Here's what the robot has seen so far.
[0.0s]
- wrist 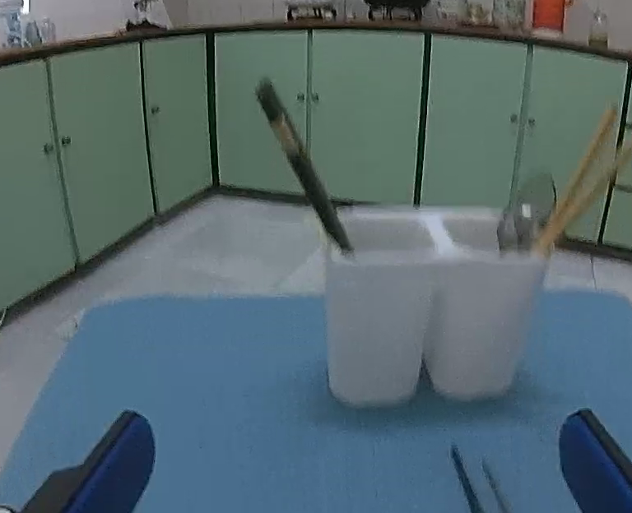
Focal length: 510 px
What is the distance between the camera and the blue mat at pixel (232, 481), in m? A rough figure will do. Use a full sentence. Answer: From the viewpoint of this photo, the blue mat at pixel (232, 481) is 0.29 m away.
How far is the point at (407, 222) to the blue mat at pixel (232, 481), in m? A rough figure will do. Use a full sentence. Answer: A string stretched from the point at (407, 222) to the blue mat at pixel (232, 481) would measure 0.21 m.
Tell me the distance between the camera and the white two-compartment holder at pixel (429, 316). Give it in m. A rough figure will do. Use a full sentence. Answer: The photo places the white two-compartment holder at pixel (429, 316) at a depth of 0.33 m.
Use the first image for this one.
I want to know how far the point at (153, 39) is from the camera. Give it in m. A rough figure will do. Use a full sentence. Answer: The range from the camera to the point at (153, 39) is 1.72 m.
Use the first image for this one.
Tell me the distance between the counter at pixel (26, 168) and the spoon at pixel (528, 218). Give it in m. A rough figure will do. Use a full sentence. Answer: The counter at pixel (26, 168) and the spoon at pixel (528, 218) sit about 1.43 m from each other.
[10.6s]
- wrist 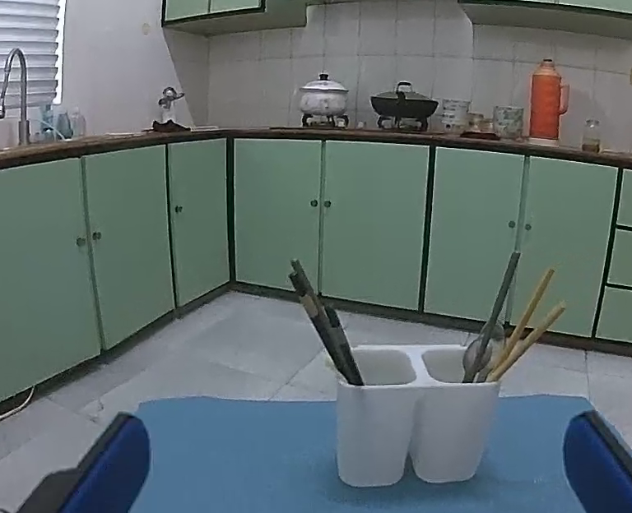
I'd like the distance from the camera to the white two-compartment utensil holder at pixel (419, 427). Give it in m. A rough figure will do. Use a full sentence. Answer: From the viewpoint of this photo, the white two-compartment utensil holder at pixel (419, 427) is 0.44 m away.
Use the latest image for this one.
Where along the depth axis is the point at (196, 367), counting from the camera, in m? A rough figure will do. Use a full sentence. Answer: Seen from the camera, the point at (196, 367) lies at a depth of 1.73 m.
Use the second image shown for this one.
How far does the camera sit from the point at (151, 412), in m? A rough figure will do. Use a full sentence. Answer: The point at (151, 412) sits 0.58 m from the camera.
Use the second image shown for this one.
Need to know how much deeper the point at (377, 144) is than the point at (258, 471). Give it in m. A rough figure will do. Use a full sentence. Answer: The difference in camera distance, the point at (377, 144) minus the point at (258, 471), is 1.52 m.
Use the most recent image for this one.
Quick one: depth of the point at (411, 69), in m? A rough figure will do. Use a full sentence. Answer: Judging by eye, the point at (411, 69) is 2.39 m from the camera.
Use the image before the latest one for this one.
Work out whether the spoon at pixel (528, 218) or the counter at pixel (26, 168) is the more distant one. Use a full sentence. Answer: Of the spoon at pixel (528, 218) and the counter at pixel (26, 168), the one sitting further away is the counter.
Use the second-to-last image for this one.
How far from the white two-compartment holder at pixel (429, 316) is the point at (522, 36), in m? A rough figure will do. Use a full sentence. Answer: The estimated distance from the white two-compartment holder at pixel (429, 316) to the point at (522, 36) is 1.59 m.
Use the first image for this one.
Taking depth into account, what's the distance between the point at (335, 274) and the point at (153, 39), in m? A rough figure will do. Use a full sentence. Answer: The point at (153, 39) lies at a distance from the point at (335, 274) of about 1.76 m.
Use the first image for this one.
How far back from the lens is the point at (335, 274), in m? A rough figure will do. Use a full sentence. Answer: The estimated depth of the point at (335, 274) from the camera is 0.31 m.
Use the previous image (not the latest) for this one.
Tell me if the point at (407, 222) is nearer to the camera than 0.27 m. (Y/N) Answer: N
